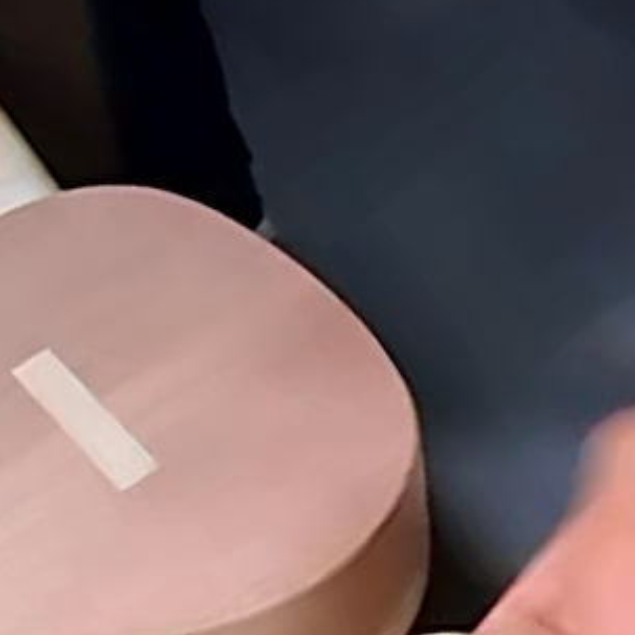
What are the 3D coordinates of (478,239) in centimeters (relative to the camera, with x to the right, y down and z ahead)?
(23.5, -11.0, 197.0)

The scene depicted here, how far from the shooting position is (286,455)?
0.413 meters

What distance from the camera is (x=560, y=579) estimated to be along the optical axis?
0.796 ft

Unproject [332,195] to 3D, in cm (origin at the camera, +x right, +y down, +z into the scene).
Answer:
(1.9, -15.9, 179.8)

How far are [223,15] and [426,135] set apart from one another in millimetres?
381

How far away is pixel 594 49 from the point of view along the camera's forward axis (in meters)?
2.058

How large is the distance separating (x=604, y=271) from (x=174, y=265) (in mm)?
1706

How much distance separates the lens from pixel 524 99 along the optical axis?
199.5 cm

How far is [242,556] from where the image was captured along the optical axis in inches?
15.28

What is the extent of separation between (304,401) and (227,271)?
0.203 feet

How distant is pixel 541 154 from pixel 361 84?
352mm

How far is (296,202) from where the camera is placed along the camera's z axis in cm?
172.6

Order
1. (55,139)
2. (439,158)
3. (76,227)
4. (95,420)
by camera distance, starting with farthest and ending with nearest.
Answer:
(439,158), (55,139), (76,227), (95,420)

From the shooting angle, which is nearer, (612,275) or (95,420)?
(95,420)

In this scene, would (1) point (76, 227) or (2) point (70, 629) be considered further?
(1) point (76, 227)

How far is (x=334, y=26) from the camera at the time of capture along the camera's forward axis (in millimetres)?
1779

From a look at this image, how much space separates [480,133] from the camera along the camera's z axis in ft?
6.399

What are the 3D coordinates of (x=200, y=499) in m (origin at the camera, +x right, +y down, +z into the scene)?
(-0.036, 0.056, 0.404)

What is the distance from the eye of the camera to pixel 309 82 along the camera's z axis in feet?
5.744

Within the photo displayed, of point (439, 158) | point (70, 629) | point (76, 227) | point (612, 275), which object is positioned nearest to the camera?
point (70, 629)

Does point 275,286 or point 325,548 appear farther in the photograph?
point 275,286

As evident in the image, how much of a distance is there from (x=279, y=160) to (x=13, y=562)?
1.344 meters

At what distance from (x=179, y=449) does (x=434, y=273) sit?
152.2 centimetres
